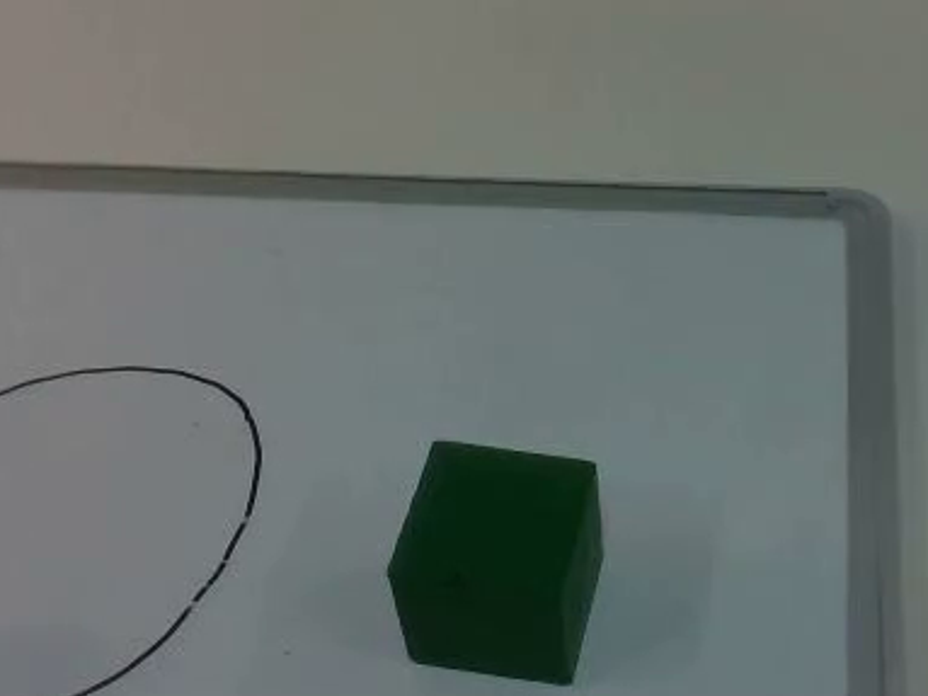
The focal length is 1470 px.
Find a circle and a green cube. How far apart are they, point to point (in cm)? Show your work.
Circle: at (66, 539), depth ≈ 47.4 cm
Green cube: at (497, 558), depth ≈ 39.9 cm
Difference across the image ≈ 14.4 cm
Depth difference = 47.4 - 39.9 = 7.5 cm
Straight-line distance = √(difference across the image² + depth difference²) = √(14.4² + 7.5²) = 16.2 cm
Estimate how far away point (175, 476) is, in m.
0.490
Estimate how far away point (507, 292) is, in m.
0.545
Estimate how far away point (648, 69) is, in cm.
64.4
